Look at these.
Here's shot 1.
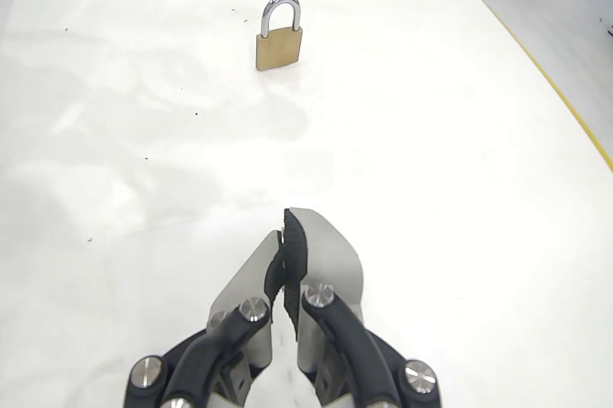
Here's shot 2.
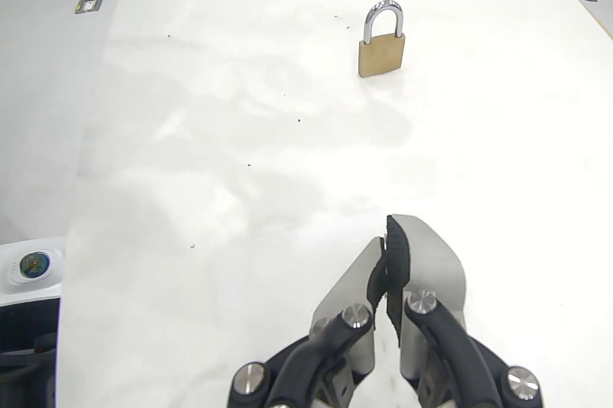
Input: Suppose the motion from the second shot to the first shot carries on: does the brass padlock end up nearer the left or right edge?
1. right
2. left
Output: 2.
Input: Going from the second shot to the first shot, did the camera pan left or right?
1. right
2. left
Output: 1.
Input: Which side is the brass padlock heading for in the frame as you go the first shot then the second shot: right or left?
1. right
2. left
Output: 1.
